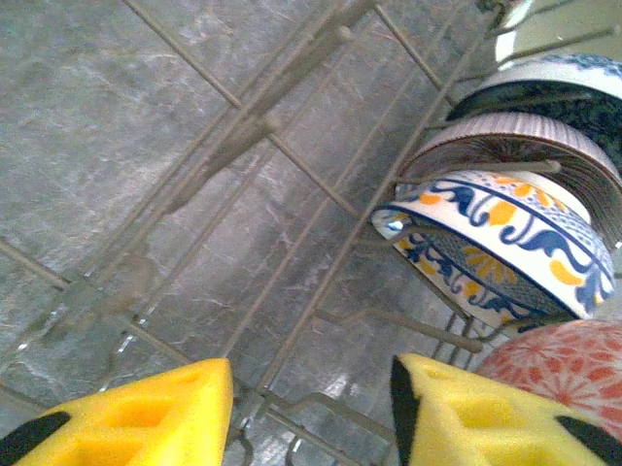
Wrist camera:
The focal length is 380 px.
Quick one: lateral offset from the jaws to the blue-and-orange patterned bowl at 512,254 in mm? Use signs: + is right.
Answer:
71
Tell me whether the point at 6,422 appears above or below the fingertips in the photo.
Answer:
below
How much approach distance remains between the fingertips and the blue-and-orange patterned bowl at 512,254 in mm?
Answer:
50
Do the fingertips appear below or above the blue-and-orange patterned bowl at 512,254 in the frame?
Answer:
below
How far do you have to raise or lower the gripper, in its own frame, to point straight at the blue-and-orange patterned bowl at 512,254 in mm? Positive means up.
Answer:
7
